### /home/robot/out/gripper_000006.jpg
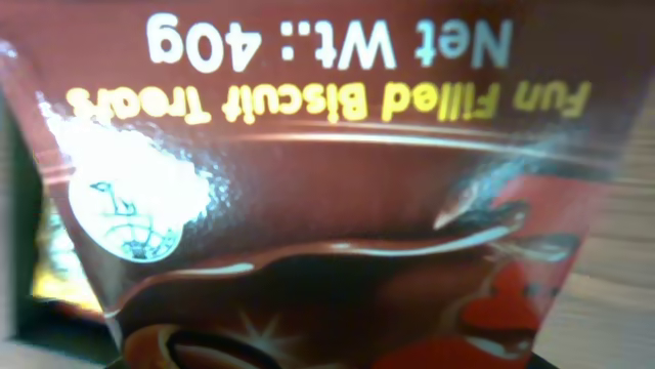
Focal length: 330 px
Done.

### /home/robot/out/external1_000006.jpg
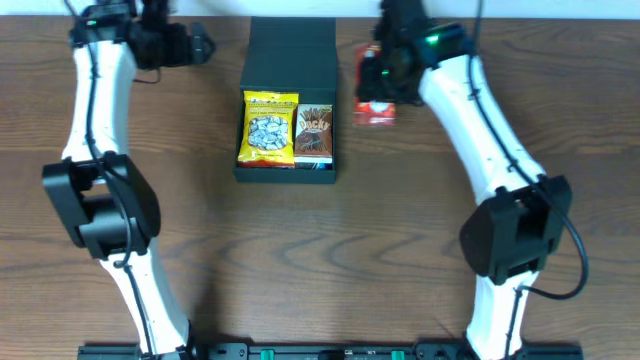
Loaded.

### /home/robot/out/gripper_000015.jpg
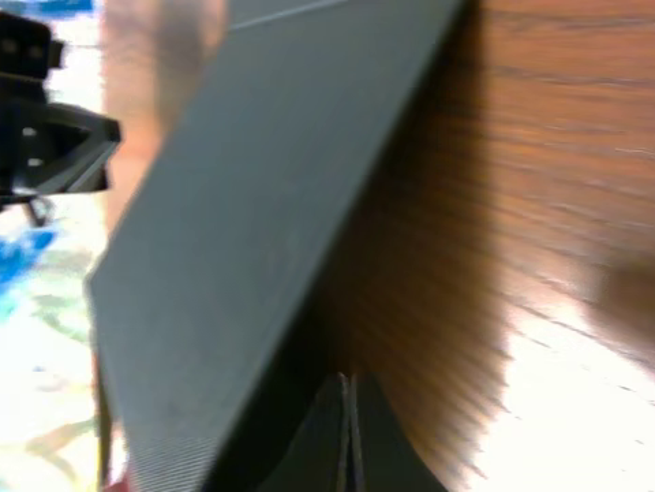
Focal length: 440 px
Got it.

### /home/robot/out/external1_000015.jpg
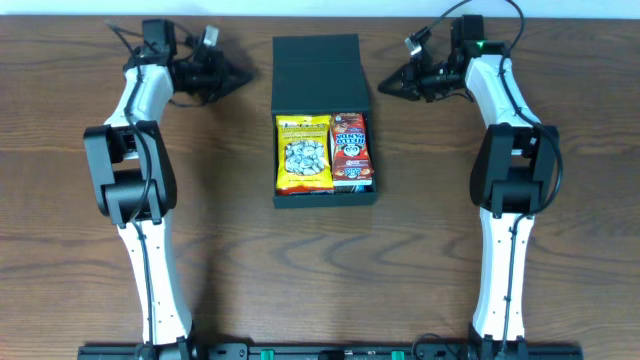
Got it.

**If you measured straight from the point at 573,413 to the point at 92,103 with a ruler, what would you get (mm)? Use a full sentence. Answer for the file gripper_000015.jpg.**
The 3D distance between the point at 573,413 and the point at 92,103 comes to 1155 millimetres.

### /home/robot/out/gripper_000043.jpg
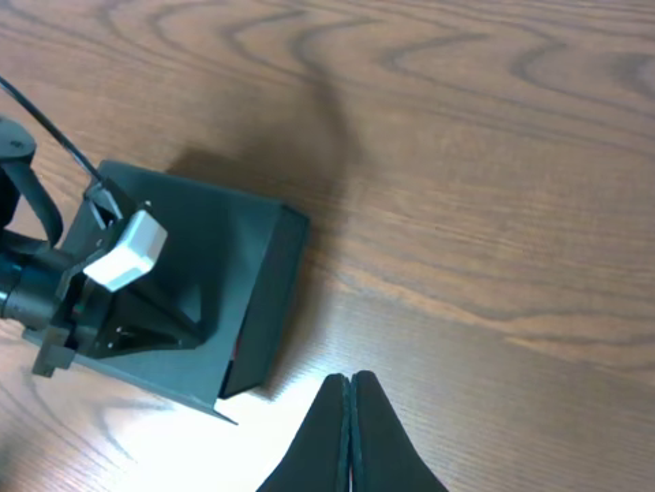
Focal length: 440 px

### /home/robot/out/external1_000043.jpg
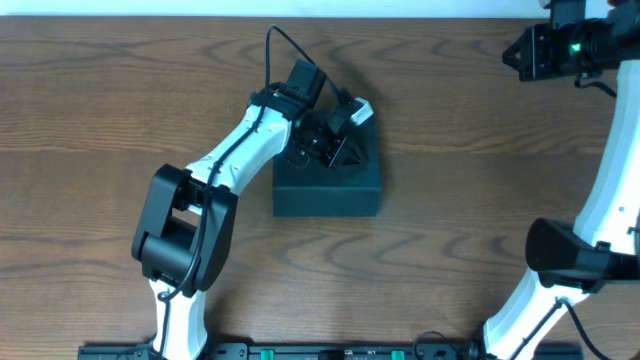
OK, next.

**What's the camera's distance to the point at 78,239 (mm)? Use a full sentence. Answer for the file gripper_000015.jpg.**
In camera coordinates, the point at 78,239 has a depth of 1145 millimetres.

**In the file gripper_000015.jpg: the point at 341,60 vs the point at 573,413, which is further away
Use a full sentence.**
For the point at 341,60 versus the point at 573,413, the deeper object is the point at 341,60.

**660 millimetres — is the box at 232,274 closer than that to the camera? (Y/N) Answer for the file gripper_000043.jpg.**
Y

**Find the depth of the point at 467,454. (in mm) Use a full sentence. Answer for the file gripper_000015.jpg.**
In camera coordinates, the point at 467,454 has a depth of 127 millimetres.

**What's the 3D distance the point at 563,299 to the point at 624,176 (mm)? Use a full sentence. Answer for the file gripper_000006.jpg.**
The straight-line distance between the point at 563,299 and the point at 624,176 is 91 millimetres.

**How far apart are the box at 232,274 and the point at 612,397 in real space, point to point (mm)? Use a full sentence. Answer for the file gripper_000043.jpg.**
Measured point to point, the box at 232,274 and the point at 612,397 are 342 millimetres apart.

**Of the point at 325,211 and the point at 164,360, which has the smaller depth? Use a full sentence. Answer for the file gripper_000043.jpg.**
Of the two, the point at 325,211 and the point at 164,360, the one nearest the camera is the point at 164,360.

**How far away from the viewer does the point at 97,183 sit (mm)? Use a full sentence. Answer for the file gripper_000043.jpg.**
The point at 97,183 sits 300 millimetres from the camera.

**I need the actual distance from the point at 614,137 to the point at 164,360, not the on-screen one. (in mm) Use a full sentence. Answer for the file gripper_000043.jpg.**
Going straight from the point at 614,137 to the point at 164,360 covers 444 millimetres.

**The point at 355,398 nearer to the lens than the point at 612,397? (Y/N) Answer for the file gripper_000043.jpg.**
Y

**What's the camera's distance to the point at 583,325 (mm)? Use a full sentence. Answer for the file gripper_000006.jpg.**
By my estimate, the point at 583,325 is 228 millimetres from the camera.

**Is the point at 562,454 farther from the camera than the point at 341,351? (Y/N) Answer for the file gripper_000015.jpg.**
N

